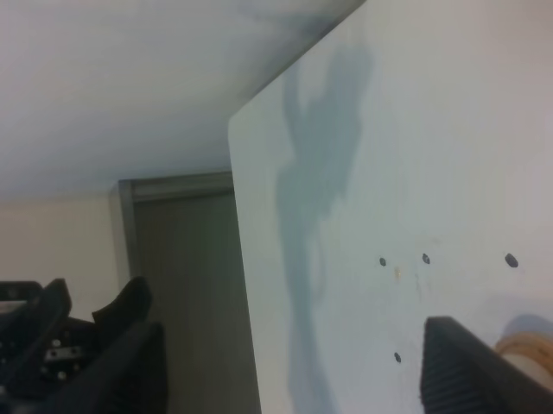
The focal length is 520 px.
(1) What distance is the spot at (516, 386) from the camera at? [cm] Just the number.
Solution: 8.7
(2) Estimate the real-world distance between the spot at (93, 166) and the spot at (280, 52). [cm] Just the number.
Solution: 55.0
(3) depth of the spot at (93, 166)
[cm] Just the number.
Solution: 98.4
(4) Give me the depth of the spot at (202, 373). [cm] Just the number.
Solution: 140.9
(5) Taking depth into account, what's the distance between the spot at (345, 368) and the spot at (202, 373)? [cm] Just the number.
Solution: 98.7
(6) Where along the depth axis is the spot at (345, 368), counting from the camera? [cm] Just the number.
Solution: 50.3
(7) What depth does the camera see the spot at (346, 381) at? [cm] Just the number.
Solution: 50.4
